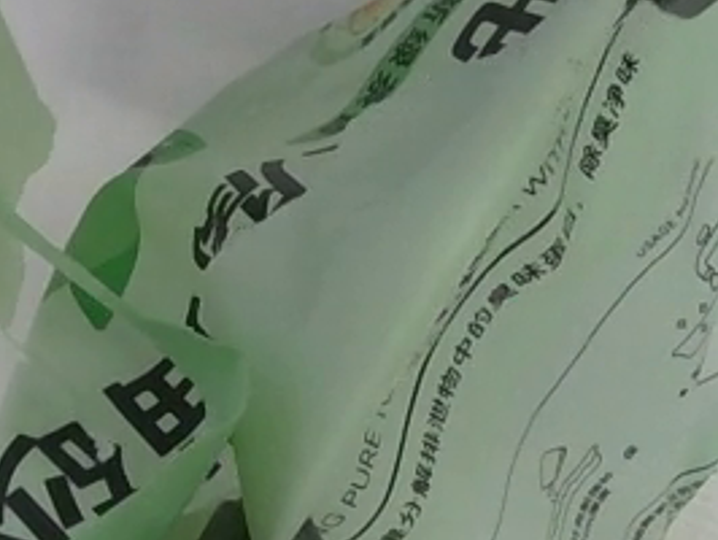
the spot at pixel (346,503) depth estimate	15.2 centimeters.
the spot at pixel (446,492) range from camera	17.1 centimeters.
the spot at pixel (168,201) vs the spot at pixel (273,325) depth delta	7.5 centimeters.
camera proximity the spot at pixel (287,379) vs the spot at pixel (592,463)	The spot at pixel (287,379).
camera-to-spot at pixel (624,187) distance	17.4 centimeters.
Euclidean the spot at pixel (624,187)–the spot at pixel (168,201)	8.2 centimeters.
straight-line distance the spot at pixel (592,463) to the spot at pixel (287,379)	9.6 centimeters.
